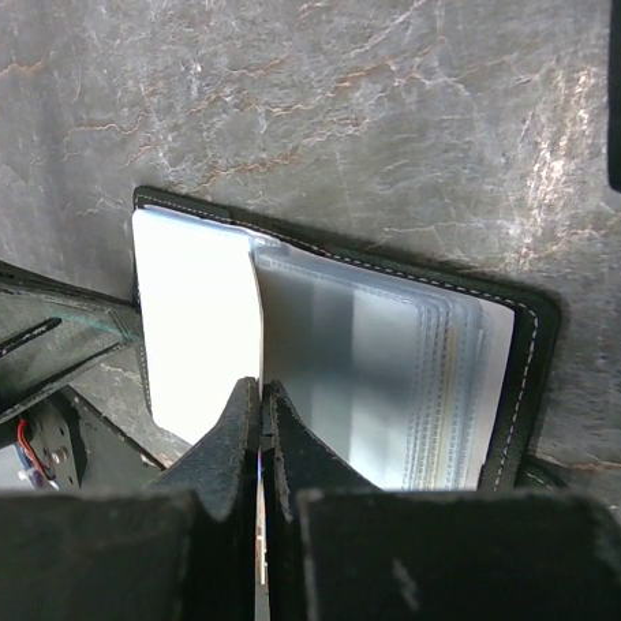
1. which way to nudge the arm for the black card holder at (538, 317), left or right
A) right
B) left
A)
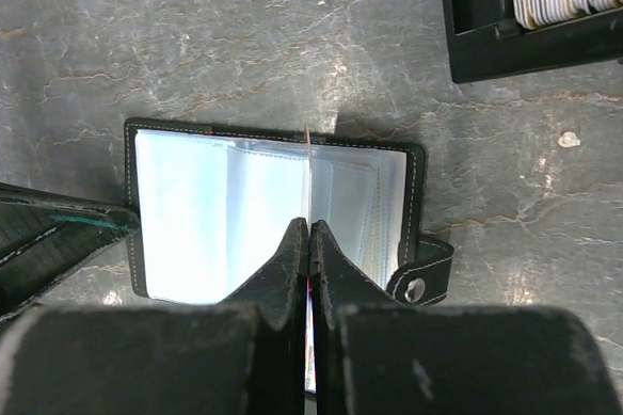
2. which way to nudge the arm for the black card holder at (427, 264), left or right
A) right
B) left
A)
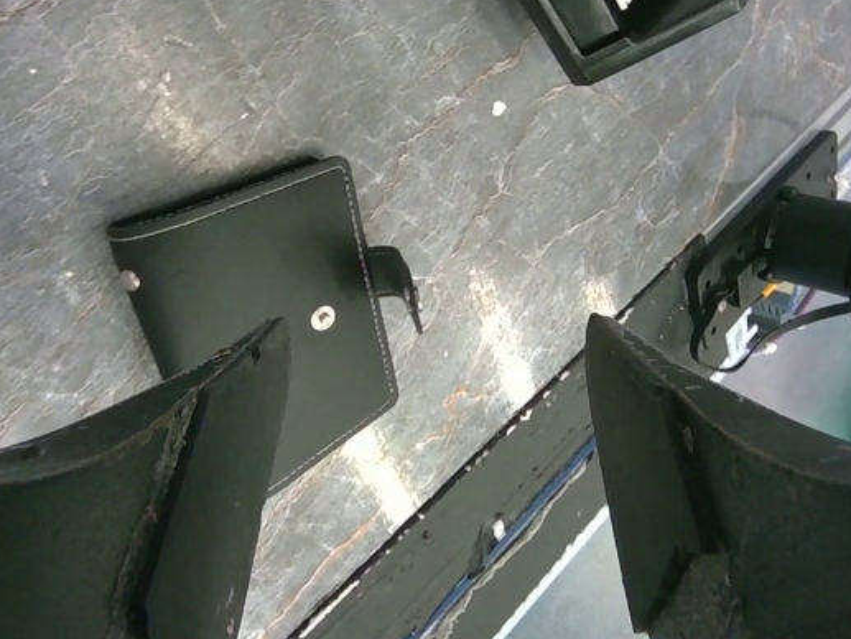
3. which way to nudge the arm for the black card holder at (272, 249), left or right
A) right
B) left
B)
